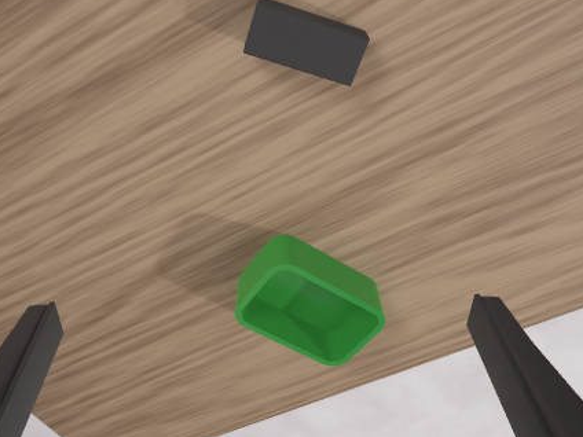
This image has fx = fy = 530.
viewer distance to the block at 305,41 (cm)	29.4
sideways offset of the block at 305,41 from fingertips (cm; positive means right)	2.4
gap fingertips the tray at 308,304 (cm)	30.2
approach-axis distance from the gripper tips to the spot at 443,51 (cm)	21.8
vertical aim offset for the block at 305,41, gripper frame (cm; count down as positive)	-0.4
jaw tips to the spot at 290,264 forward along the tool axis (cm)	18.6
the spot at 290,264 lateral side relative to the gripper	right
